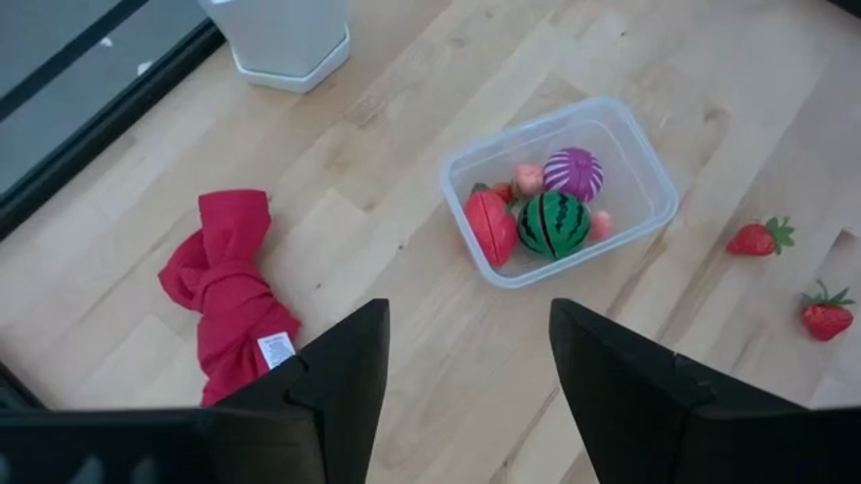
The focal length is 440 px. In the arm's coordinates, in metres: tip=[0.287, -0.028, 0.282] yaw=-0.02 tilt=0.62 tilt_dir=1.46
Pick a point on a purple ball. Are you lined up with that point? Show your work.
Purple ball: at (575, 174)
Where the gripper would land, going straight down: (426, 355)
Offset right in the picture ≈ 0.133 m
Offset up in the picture ≈ 0.158 m
Picture right, in the arm's axes = (cos(yaw), sin(yaw)) = (cos(-0.02), sin(-0.02)) = (1.000, -0.020)
Picture up, in the arm's axes = (-sin(yaw), cos(yaw)) = (0.020, 1.000)
Move = offset right · picture right + offset up · picture up = 0.133 · (1.000, -0.020) + 0.158 · (0.020, 1.000) = (0.136, 0.155) m
New position = tip + move = (0.287, -0.028) + (0.136, 0.155) = (0.423, 0.127) m
Distance to move = √(0.136² + 0.155²) = 0.206 m
Lined up (within 0.02 m)? 0.206 ≥ 0.02, so no
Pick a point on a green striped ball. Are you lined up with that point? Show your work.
Green striped ball: at (553, 223)
Where the gripper would land, going straight down: (426, 355)
Offset right in the picture ≈ 0.104 m
Offset up in the picture ≈ 0.104 m
Picture right, in the arm's axes = (cos(yaw), sin(yaw)) = (cos(-0.02), sin(-0.02)) = (1.000, -0.020)
Picture up, in the arm's axes = (-sin(yaw), cos(yaw)) = (0.020, 1.000)
Move = offset right · picture right + offset up · picture up = 0.104 · (1.000, -0.020) + 0.104 · (0.020, 1.000) = (0.106, 0.102) m
New position = tip + move = (0.287, -0.028) + (0.106, 0.102) = (0.393, 0.074) m
Distance to move = √(0.106² + 0.102²) = 0.147 m
Lined up (within 0.02 m)? 0.147 ≥ 0.02, so no
